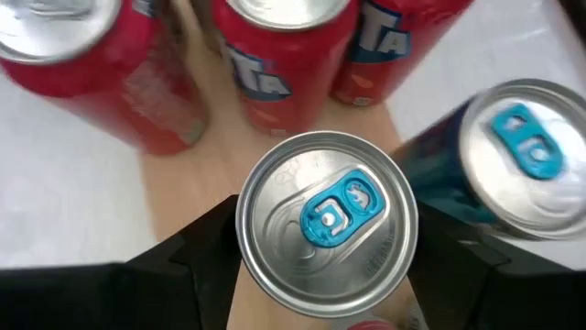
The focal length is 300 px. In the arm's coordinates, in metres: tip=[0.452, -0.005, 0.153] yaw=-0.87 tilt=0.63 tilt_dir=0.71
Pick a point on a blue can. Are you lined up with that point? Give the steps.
Blue can: pixel (327, 215)
Where the gripper would land if lowered vertically: (319, 216)
Error right in the image ≈ 0.000 m
Error up in the image ≈ -0.003 m
Image right, in the arm's axes = (cos(yaw), sin(yaw)) = (cos(-0.87), sin(-0.87)) = (0.645, -0.764)
Image up, in the arm's axes = (-sin(yaw), cos(yaw)) = (0.764, 0.645)
Move = error right × image right + error up × image up = 0.000 × (0.645, -0.764) + (-0.003) × (0.764, 0.645) = (-0.002, -0.002) m
New position = tip + move = (0.452, -0.005) + (-0.002, -0.002) = (0.450, -0.007) m
Length of the move = √((-0.002)² + (-0.002)²) = 0.003 m
Lined up (within 0.02 m)? 0.003 < 0.02, so yes
